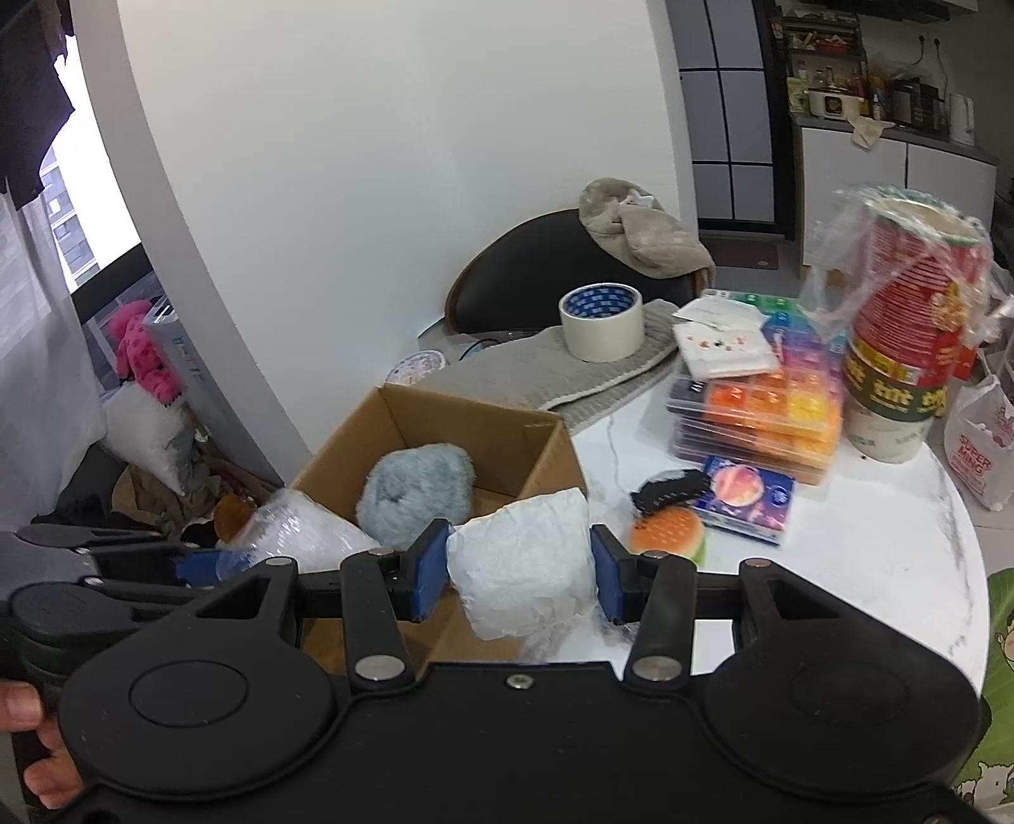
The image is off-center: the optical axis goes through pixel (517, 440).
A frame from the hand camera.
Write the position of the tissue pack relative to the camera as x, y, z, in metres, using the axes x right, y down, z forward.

0.157, 0.054, 0.299

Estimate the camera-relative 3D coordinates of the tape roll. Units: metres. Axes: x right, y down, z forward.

0.079, -0.094, 0.442

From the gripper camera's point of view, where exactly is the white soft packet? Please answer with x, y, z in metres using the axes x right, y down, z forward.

0.002, 0.040, 0.121

